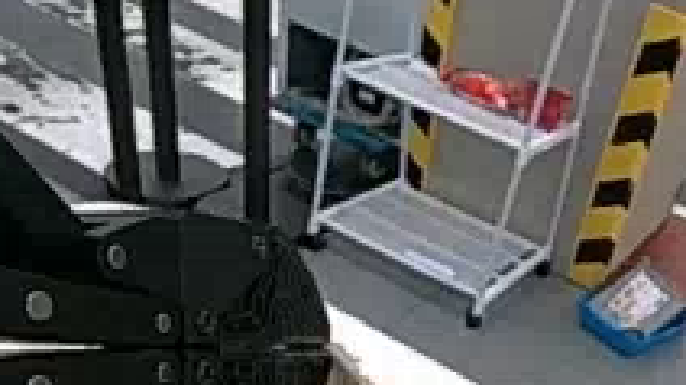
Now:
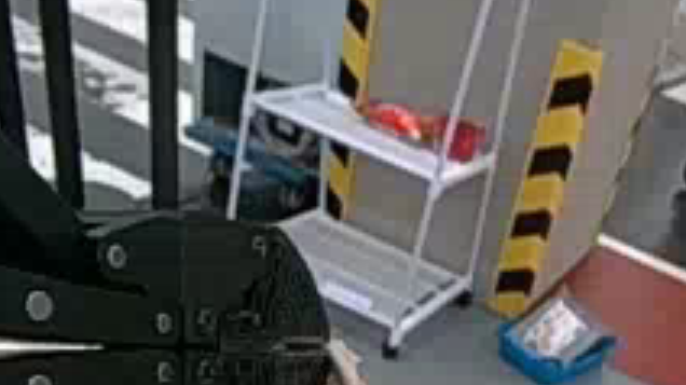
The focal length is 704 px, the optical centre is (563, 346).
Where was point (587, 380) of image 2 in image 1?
[667, 351]
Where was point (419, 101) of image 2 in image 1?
[504, 69]
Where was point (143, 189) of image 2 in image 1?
[234, 160]
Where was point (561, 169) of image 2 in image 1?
[645, 138]
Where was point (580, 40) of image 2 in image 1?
[670, 3]
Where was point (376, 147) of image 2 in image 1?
[461, 116]
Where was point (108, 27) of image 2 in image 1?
[190, 1]
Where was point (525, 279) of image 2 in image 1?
[604, 250]
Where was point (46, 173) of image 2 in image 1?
[146, 146]
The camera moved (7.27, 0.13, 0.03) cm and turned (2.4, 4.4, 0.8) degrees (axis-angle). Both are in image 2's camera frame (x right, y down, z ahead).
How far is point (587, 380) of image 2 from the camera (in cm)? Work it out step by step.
Same point in image 1: (667, 351)
Lens distortion: small
Corrected for the turn = (667, 351) rotated by (-2.4, -4.4, -0.8) degrees = (613, 379)
Disparity in x = 613 - 587 = 26 px
Pixels from centre = 613 - 563 = 50 px
Depth = (focal length * move right - pixels from centre * move ahead) / disparity = (704 * 7.27 - 50 * 0.03) / 26 = (5118.08 - 1.5) / 26 = 5116.58 / 26 = 196.8 cm
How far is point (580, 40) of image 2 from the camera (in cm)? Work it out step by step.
Same point in image 1: (670, 3)
Lens distortion: small
Corrected for the turn = (670, 3) rotated by (-2.4, -4.4, -0.8) degrees = (609, 40)
Disparity in x = 609 - 580 = 29 px
Pixels from centre = 609 - 563 = 46 px
Depth = (focal length * move right - pixels from centre * move ahead) / disparity = (704 * 7.27 - 46 * 0.03) / 29 = (5118.08 - 1.38) / 29 = 5116.7 / 29 = 176.4 cm
